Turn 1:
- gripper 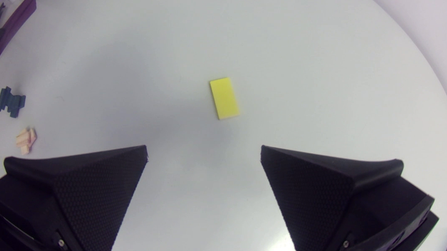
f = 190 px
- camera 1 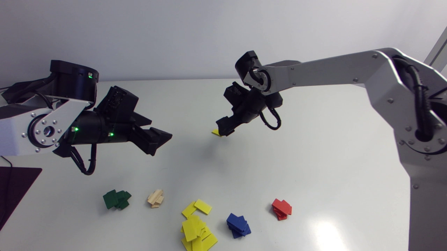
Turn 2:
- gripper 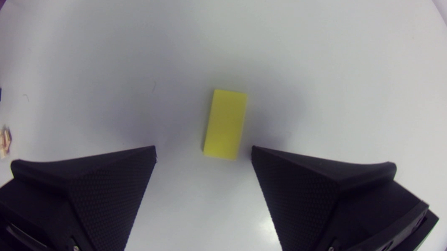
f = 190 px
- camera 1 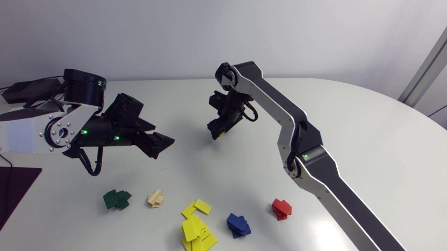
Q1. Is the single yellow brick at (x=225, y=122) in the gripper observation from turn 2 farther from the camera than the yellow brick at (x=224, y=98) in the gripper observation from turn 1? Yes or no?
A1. No

